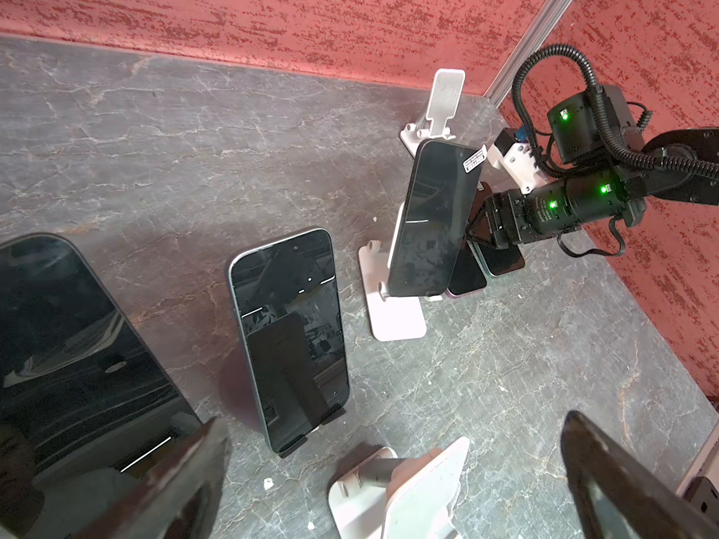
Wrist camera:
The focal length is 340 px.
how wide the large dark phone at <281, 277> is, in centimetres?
around 7.0 centimetres

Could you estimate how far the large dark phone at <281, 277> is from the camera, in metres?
around 0.212 metres

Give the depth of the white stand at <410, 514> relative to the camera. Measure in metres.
around 0.196 metres

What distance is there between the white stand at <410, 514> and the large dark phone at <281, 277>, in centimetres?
around 15.3 centimetres

